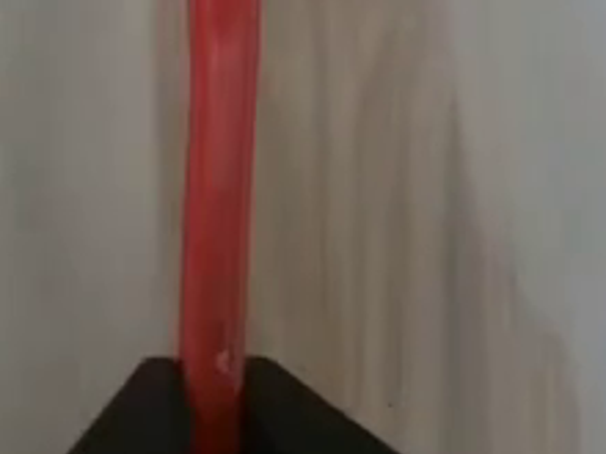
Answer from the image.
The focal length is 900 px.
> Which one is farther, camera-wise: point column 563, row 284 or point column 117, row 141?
point column 563, row 284
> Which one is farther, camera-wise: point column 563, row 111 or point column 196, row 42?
point column 563, row 111
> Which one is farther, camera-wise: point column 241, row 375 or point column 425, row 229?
point column 425, row 229
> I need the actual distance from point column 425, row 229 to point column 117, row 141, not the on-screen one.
4.7cm
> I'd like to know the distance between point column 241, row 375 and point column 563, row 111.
7.3cm
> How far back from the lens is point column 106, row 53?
12.0cm
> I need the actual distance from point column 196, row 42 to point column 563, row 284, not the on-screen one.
6.6cm
